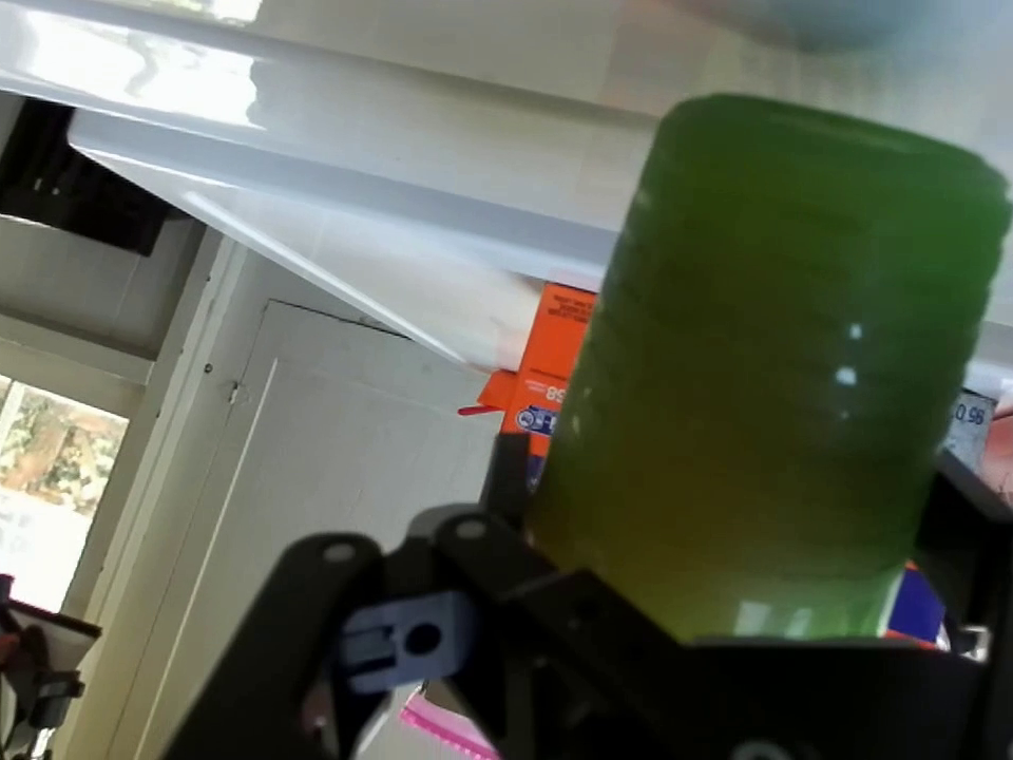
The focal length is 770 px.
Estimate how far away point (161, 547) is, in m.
1.438
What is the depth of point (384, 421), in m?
1.409
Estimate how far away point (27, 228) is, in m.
1.545
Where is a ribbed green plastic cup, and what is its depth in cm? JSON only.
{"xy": [795, 293], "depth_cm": 11.7}
